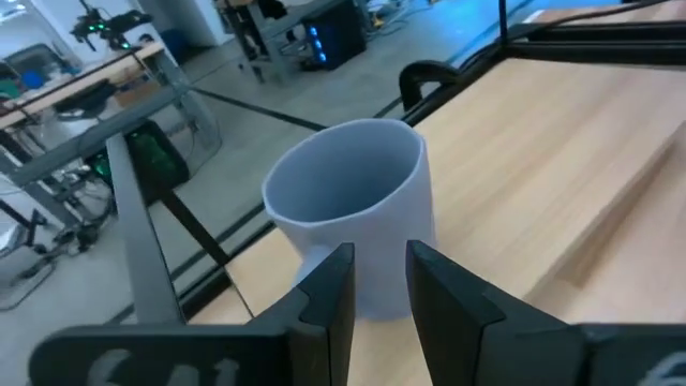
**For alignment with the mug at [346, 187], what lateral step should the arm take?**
0.4 inches to the left.

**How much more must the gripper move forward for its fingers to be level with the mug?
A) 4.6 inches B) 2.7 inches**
A) 4.6 inches

